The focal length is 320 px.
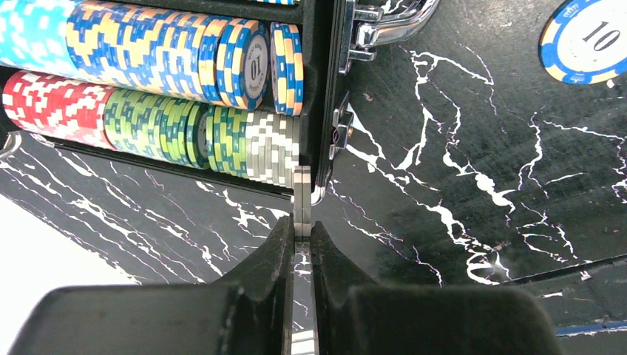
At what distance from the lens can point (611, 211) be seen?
0.18 metres

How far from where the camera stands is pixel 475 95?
0.16 metres

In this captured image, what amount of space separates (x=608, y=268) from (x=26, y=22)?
1.155 feet

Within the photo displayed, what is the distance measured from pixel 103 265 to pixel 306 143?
0.39 metres

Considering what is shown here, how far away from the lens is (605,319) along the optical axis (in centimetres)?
23.1

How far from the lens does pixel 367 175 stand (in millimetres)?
205

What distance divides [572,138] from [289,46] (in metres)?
0.15

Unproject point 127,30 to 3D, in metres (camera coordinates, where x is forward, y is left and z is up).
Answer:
(0.138, 0.078, 0.065)

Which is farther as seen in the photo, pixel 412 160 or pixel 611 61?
pixel 412 160

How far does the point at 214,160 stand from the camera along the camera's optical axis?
0.547ft

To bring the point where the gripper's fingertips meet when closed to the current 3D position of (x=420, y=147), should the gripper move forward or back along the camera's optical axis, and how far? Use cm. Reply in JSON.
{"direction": "forward", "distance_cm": 3.3}

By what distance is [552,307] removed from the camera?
0.24 metres

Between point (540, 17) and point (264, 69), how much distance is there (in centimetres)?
11.9

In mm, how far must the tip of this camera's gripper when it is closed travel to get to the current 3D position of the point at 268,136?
43

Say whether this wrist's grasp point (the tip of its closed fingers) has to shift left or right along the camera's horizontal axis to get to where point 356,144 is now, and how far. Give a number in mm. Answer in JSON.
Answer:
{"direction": "right", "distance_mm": 31}

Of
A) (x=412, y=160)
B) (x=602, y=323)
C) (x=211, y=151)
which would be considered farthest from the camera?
(x=602, y=323)

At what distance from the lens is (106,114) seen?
0.17 meters

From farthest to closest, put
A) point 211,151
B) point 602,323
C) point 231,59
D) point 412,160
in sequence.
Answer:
point 602,323 > point 412,160 > point 211,151 > point 231,59

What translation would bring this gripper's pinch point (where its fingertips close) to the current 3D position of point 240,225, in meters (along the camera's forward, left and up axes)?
(0.124, 0.055, -0.020)

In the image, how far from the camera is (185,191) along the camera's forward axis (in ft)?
0.87

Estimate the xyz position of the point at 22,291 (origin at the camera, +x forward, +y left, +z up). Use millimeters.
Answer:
(364, 328, -128)

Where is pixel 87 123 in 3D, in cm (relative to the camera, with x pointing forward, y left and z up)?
(17.4, 12.1, 3.2)

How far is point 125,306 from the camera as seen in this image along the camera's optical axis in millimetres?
32

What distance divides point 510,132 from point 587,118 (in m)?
0.03

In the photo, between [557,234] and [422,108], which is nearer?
[422,108]

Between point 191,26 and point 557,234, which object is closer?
point 191,26

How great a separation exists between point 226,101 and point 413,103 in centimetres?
9.5
